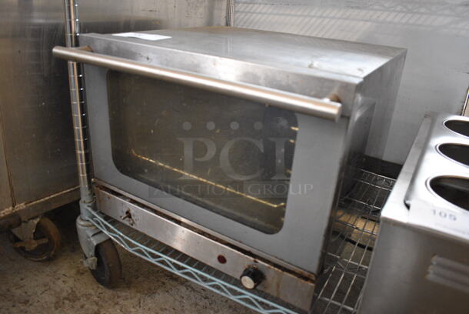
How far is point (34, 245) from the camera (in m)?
0.853
